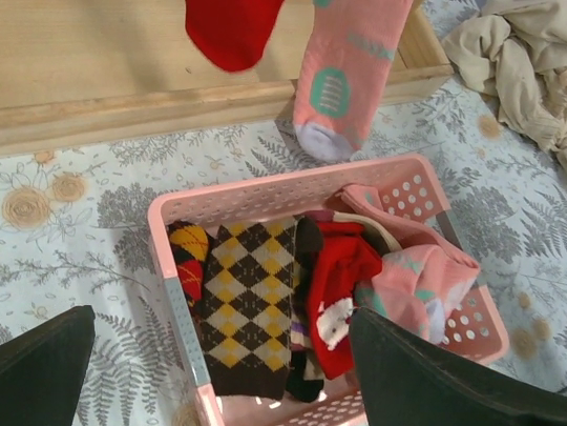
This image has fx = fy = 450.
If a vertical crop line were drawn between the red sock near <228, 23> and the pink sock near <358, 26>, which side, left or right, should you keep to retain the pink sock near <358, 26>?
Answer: Right.
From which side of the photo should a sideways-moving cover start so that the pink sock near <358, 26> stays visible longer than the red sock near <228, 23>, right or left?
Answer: Left.
